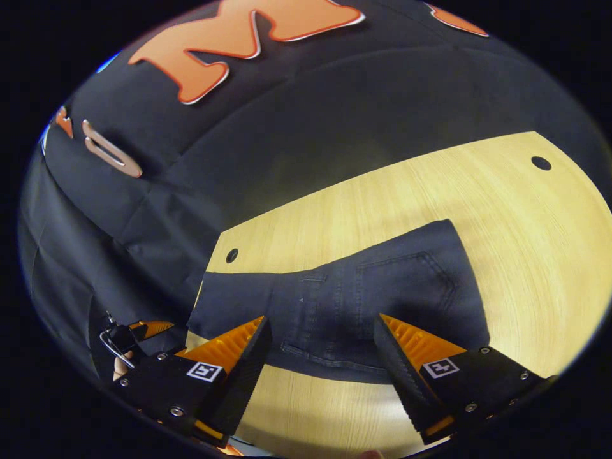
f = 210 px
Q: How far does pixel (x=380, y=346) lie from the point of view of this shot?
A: Close to 11.1 cm.
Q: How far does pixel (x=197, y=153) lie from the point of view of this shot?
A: Close to 35.0 cm.
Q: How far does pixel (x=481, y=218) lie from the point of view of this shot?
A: Close to 23.5 cm.
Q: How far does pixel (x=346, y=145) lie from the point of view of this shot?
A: Close to 35.9 cm.
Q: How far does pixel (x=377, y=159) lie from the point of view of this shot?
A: Close to 39.2 cm.
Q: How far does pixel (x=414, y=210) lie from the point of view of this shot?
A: Close to 32.3 cm.
